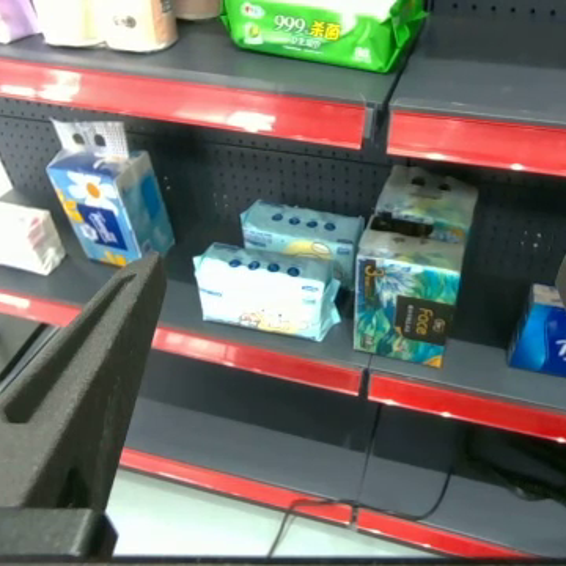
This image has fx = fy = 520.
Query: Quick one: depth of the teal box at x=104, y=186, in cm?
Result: 76.4
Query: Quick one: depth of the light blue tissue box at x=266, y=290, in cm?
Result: 72.8
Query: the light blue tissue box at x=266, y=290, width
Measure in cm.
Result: 11.6
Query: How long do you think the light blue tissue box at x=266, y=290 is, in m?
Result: 0.196
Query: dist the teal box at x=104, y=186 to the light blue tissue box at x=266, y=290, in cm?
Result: 29.2
